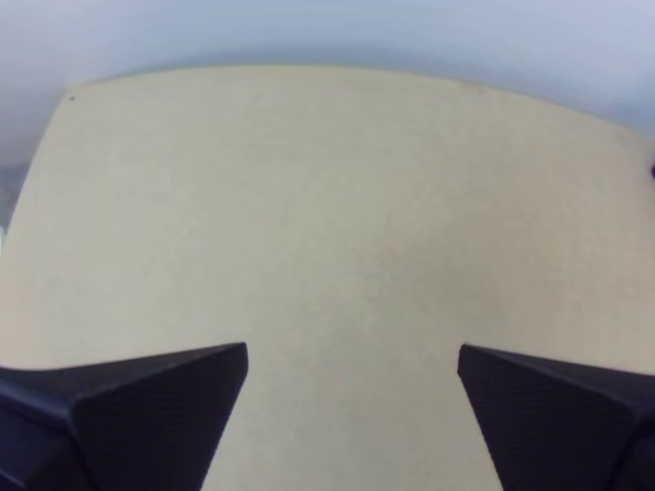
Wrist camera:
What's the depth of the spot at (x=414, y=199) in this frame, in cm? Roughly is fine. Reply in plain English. Seen from the camera, the spot at (x=414, y=199) lies at a depth of 36 cm.
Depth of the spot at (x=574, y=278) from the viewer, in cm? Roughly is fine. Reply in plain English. The spot at (x=574, y=278) lies at roughly 34 cm from the camera.
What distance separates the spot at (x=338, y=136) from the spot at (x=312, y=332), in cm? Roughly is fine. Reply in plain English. The distance from the spot at (x=338, y=136) to the spot at (x=312, y=332) is 21 cm.
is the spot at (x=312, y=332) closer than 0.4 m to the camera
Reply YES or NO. YES.
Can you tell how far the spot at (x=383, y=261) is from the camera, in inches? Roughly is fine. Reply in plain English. The camera is separated from the spot at (x=383, y=261) by 13 in.
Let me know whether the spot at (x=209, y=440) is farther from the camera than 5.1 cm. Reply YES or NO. YES.
